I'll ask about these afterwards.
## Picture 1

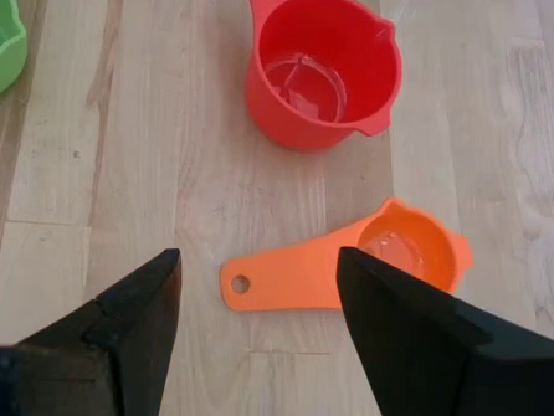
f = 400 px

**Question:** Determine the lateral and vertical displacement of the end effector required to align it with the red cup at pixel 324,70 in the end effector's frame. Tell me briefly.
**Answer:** 0.059 metres right and 0.039 metres up, roughly.

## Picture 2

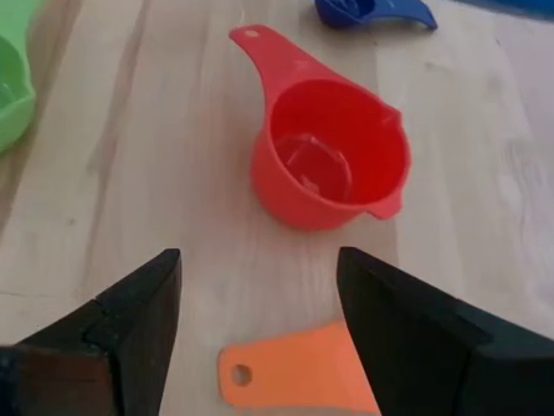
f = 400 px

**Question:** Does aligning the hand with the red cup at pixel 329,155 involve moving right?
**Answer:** yes

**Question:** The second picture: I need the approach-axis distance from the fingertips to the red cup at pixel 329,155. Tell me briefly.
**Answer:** It's 0.165 metres.

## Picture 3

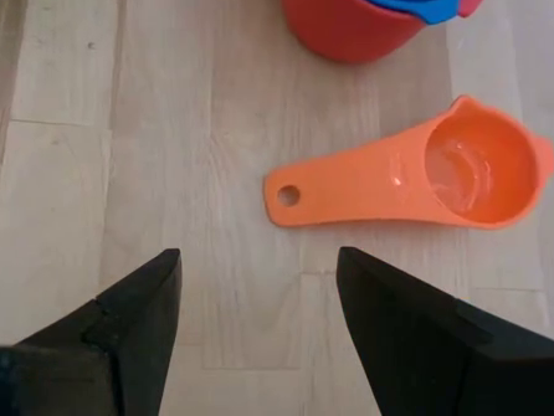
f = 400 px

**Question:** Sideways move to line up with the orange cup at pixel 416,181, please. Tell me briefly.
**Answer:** It's 0.079 metres right.

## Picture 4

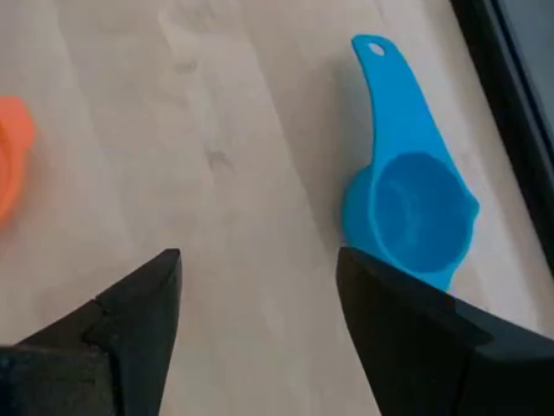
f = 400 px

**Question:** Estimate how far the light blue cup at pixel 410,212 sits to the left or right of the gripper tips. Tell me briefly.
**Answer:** Looks like 0.090 metres right.

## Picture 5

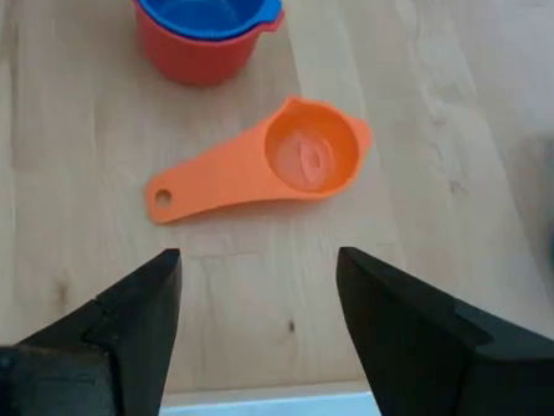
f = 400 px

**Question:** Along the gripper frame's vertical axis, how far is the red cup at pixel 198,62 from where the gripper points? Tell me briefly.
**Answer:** A correction of 0.045 metres up.

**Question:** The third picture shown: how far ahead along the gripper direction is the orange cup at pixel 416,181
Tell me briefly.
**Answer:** Something like 0.077 metres.

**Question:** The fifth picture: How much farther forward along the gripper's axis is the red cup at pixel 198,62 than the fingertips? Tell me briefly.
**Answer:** About 0.154 metres along the axis.

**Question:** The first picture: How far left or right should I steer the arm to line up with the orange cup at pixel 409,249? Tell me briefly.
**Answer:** 0.102 metres right or so.

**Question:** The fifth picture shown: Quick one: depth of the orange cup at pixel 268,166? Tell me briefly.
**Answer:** Roughly 0.229 metres from the viewpoint.

